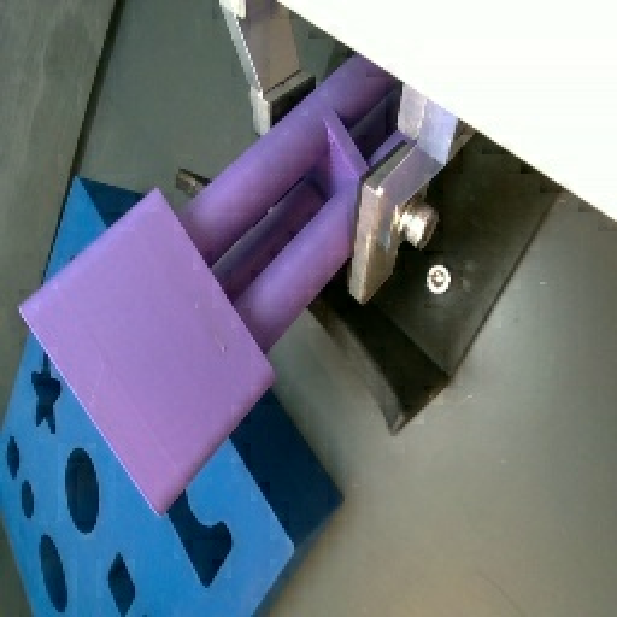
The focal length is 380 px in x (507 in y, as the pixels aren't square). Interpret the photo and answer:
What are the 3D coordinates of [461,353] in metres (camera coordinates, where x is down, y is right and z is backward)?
(0.014, 0.071, -0.166)

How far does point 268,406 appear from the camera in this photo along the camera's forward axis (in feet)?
0.711

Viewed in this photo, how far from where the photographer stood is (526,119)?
65 millimetres

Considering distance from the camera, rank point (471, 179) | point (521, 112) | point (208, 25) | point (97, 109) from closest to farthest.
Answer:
point (521, 112) < point (471, 179) < point (208, 25) < point (97, 109)

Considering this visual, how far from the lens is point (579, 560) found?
0.149 m

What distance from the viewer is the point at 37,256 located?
357 mm

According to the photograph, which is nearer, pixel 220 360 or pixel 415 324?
pixel 220 360

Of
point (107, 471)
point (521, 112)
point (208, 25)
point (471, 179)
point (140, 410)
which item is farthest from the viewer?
point (208, 25)

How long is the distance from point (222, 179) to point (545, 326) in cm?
13.5

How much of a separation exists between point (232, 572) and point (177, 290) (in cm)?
12.6

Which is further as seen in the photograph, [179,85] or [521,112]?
[179,85]

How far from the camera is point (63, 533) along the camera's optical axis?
10.35 inches

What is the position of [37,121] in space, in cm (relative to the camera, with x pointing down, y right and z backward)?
(-12.1, -22.5, -31.8)

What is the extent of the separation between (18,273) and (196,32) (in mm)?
251

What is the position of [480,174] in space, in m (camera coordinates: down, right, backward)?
(-0.044, 0.077, -0.160)

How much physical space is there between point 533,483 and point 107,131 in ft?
1.152

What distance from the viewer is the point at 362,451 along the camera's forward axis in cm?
19.7

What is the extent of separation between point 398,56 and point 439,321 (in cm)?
11.0

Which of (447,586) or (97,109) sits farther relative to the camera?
(97,109)

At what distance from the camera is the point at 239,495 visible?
0.177 m

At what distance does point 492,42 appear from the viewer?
2.47 inches

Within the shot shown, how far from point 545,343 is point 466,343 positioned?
3.0 centimetres

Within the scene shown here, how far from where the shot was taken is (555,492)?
0.153 metres
